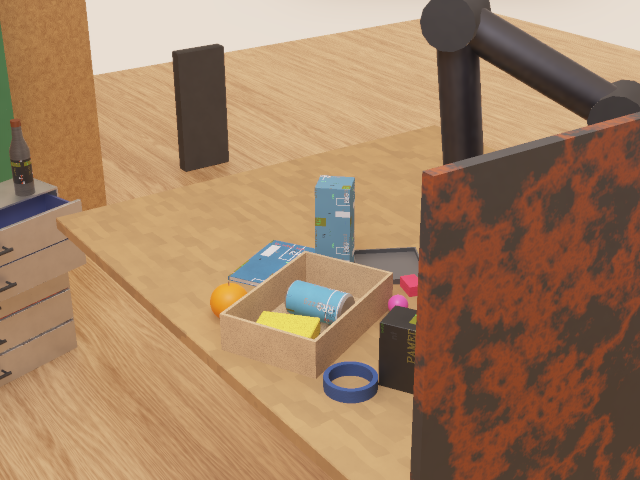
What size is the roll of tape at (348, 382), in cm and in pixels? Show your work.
True size ≈ 9.1 cm
Opposite edges: (323, 382), (377, 382)
Size in pixels = 377 − 323 = 54 px
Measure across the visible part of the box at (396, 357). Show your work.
True size ≈ 14.2 cm
Opposite edges: (395, 389), (398, 306)
Size in pixels = √((398 − 395)² + (389 − 306)²) = 83 px
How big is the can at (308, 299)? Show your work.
True size ≈ 12.4 cm
Opposite edges: (286, 294), (346, 310)
Size in pixels = √((346 − 286)² + (310 − 294)²) = 62 px
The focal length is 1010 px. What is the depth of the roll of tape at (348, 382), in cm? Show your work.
Depth = focal length × true size / size in pixels = 1010 × 9.1 / 54 = 170.2 cm
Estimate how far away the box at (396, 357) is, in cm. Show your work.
Depth = focal length × true size / size in pixels = 1010 × 14.2 / 83 = 172.8 cm
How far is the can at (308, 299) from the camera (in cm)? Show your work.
Depth = focal length × true size / size in pixels = 1010 × 12.4 / 62 = 202.0 cm
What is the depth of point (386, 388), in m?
1.736
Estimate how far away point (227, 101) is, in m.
5.806
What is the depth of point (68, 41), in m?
3.999
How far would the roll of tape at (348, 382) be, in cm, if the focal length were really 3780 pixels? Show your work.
Depth = focal length × true size / size in pixels = 3780 × 9.1 / 54 = 637.0 cm
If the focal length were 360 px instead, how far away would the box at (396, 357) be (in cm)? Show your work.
Depth = focal length × true size / size in pixels = 360 × 14.2 / 83 = 61.6 cm
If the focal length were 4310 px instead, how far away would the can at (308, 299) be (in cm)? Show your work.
Depth = focal length × true size / size in pixels = 4310 × 12.4 / 62 = 862.0 cm
